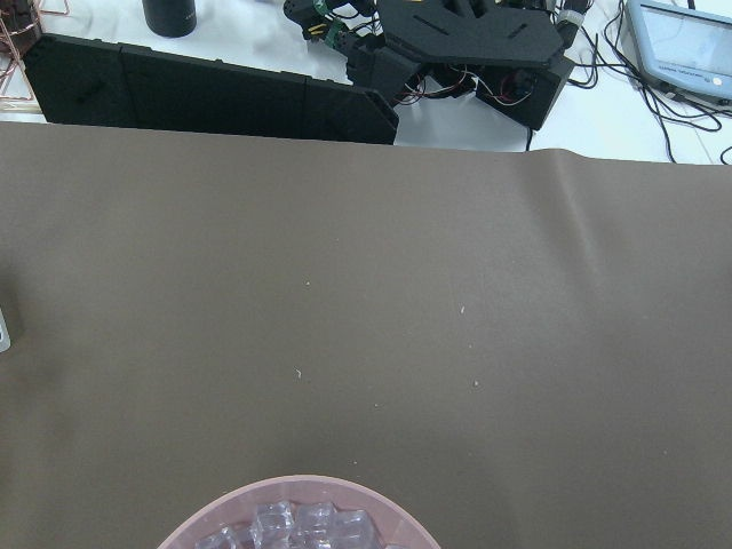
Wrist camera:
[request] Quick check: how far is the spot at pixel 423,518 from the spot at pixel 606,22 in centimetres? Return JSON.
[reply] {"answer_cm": 95.9}
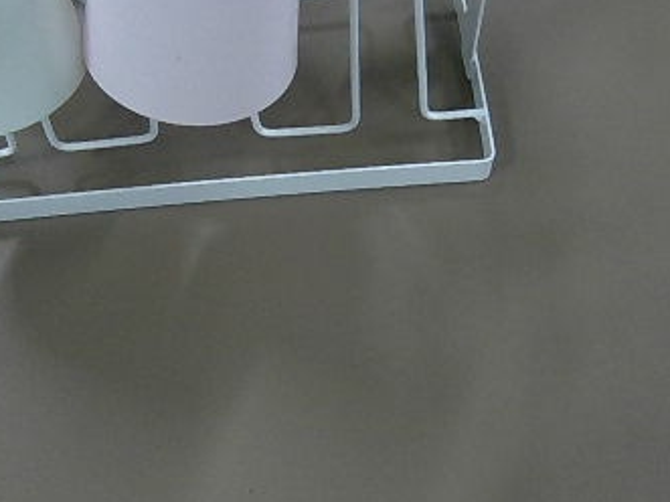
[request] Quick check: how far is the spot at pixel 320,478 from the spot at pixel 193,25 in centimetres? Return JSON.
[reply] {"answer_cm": 16.6}
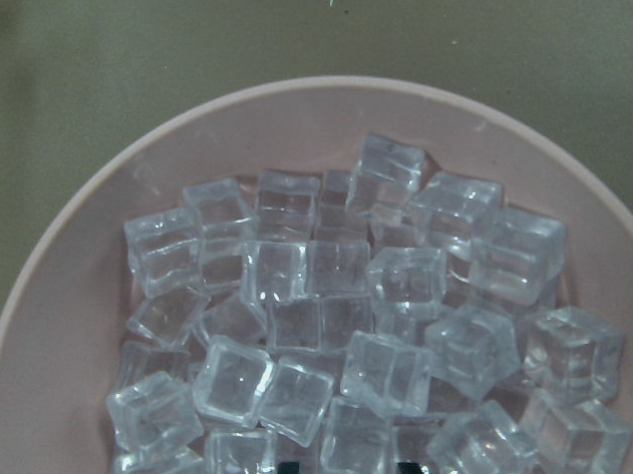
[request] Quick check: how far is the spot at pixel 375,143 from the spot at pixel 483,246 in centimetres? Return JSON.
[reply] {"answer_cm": 5.1}
